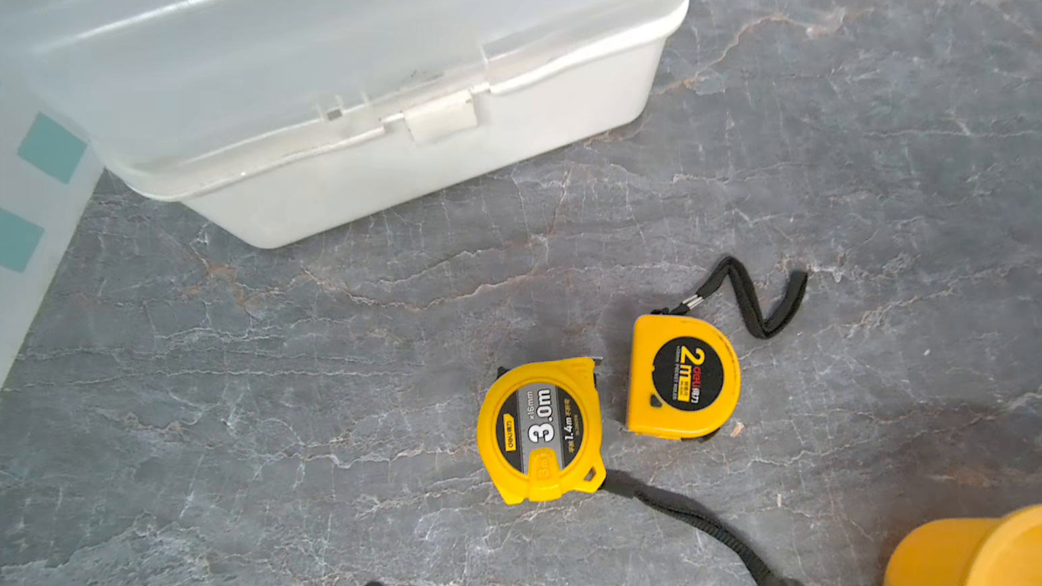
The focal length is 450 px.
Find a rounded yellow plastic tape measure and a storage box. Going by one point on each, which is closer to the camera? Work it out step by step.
Rounded yellow plastic tape measure: pixel (537, 422), depth ≈ 20.8 cm
Storage box: pixel (285, 94), depth ≈ 17.5 cm
Compare the depths: 17.5 < 20.8
Answer: storage box
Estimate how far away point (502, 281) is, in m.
0.257
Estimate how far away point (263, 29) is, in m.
0.156
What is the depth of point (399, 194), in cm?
25.2
